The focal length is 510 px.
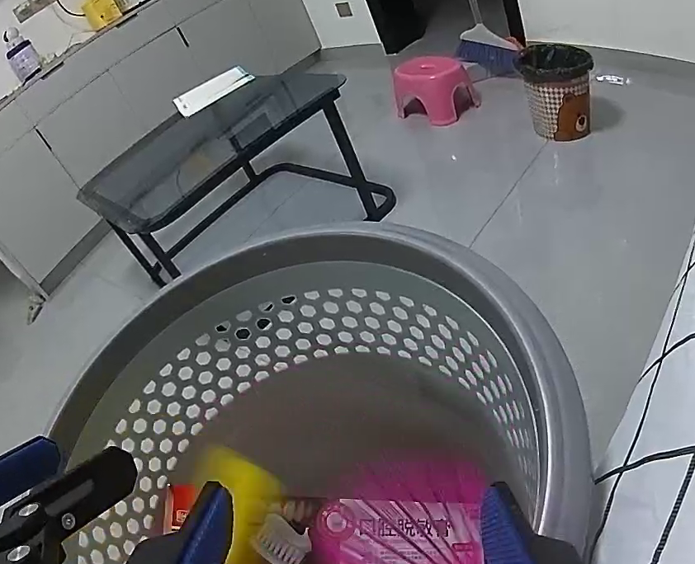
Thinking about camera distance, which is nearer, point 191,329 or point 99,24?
point 191,329

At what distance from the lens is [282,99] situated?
1.312m

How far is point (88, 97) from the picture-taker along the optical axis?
1932 millimetres

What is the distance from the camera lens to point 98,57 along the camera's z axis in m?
1.909

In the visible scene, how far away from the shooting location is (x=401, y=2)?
2502 mm

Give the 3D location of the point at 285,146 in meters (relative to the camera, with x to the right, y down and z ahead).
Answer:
(-0.259, -0.579, 2.084)

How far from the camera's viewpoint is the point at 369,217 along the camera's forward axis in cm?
147.8

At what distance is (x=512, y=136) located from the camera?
63.45 inches

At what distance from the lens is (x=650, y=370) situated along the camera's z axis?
16.5 cm

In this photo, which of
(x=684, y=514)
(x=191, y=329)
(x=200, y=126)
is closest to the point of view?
(x=684, y=514)

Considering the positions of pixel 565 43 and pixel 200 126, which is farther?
pixel 565 43

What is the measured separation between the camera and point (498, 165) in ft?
4.965

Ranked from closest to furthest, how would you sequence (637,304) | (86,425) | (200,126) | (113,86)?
(86,425) < (637,304) < (200,126) < (113,86)

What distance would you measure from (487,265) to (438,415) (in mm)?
136

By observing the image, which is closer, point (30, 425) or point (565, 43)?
point (30, 425)

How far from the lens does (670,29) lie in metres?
1.583

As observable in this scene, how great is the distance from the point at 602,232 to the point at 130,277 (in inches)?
62.56

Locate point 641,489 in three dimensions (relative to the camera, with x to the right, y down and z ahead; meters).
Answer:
(0.084, 0.055, 0.117)

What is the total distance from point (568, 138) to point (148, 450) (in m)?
1.577

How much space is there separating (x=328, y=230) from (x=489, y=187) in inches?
50.93

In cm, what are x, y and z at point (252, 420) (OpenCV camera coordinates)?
(-6.3, 9.0, 32.2)

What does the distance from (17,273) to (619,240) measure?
88.28 inches
